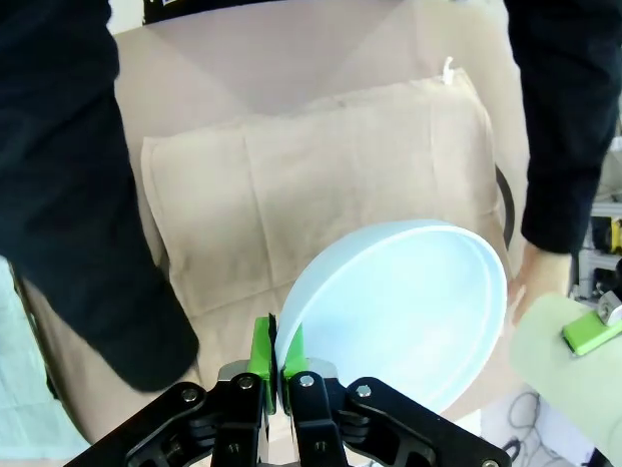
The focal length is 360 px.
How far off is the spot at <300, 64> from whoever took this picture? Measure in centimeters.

37.3 cm

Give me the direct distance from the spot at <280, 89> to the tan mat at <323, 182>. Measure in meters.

0.111 m

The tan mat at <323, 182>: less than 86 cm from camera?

yes

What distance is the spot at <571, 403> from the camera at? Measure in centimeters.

15.8 cm

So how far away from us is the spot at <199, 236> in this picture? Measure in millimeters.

354 mm

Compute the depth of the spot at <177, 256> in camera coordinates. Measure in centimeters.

34.2 cm

